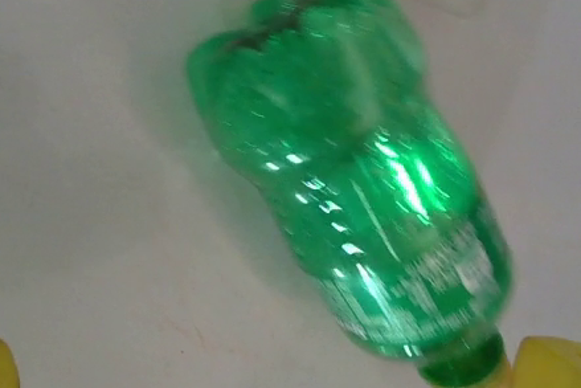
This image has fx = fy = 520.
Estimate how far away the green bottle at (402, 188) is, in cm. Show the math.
True span ≈ 5.4 cm
Opposite edges: (290, 245), (468, 156)
Apparent span = √((468 − 290)² + (245 − 156)²) = 199 px
Depth = focal length × true span / apparent span = 520 × 5.4 / 199 = 14.1 cm
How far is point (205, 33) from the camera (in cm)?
15.9
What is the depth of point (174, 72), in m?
0.156
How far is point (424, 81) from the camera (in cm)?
13.4
